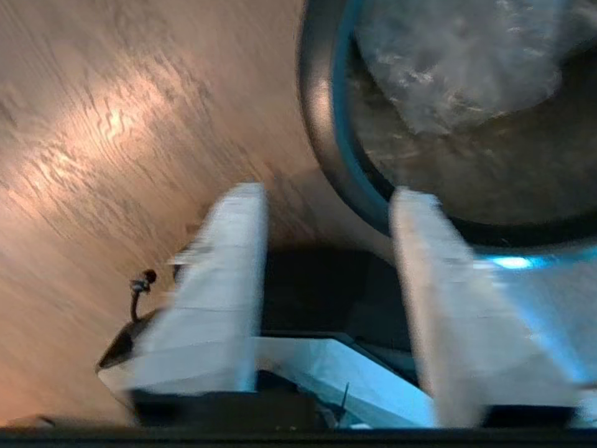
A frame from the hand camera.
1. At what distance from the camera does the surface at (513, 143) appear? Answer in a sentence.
From the lens, the surface at (513, 143) is about 546 millimetres away.
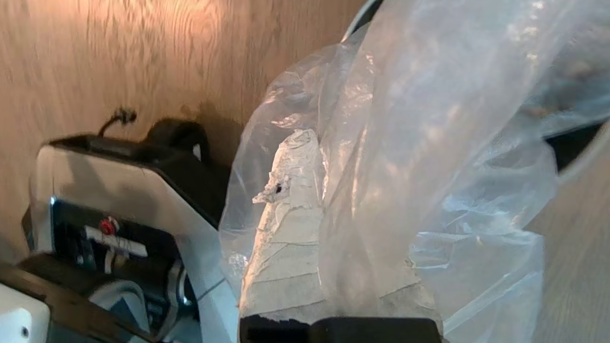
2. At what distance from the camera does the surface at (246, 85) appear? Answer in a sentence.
From the lens, the surface at (246, 85) is about 687 millimetres away.
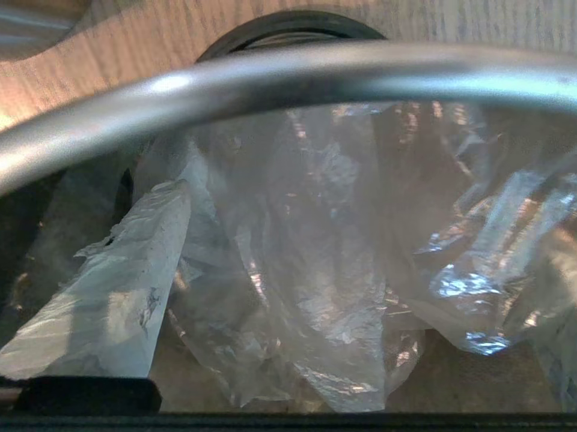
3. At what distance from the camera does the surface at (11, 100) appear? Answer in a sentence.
From the lens, the surface at (11, 100) is about 340 millimetres away.
